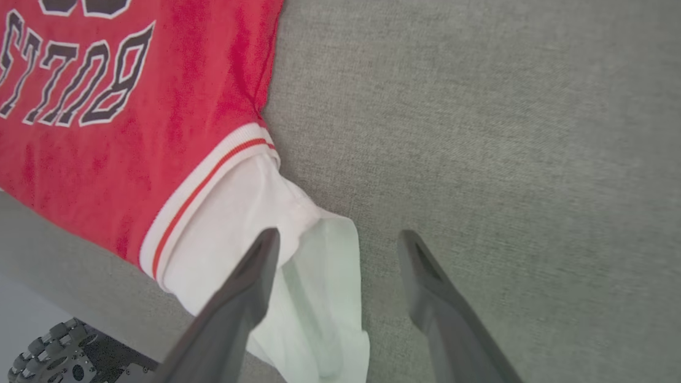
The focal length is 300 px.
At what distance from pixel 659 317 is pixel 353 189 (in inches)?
5.52

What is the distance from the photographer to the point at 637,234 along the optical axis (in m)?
0.128

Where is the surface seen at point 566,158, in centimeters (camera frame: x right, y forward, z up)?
(9.8, 13.3, 1.4)

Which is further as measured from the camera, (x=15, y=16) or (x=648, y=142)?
(x=15, y=16)

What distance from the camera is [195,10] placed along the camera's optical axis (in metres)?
0.162

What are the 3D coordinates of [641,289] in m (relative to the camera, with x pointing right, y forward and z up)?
(0.127, 0.127, -0.041)

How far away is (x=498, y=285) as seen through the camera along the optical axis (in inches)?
5.44

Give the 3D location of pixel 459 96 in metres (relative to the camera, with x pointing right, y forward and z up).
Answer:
(0.054, 0.140, 0.044)

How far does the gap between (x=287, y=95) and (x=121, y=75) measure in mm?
108

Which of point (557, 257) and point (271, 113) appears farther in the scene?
point (271, 113)

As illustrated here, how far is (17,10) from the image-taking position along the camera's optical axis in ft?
0.675

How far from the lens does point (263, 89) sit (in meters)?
0.157

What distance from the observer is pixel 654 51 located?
0.127m

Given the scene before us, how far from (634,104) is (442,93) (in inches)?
3.15

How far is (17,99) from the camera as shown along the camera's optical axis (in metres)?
0.201

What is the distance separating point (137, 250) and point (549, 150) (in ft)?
0.672

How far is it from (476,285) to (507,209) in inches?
1.45

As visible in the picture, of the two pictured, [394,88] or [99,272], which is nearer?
[394,88]

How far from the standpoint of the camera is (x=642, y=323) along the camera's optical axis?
0.127m

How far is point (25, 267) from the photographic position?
20.8 cm

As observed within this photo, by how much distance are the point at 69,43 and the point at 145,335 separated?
19.9 centimetres
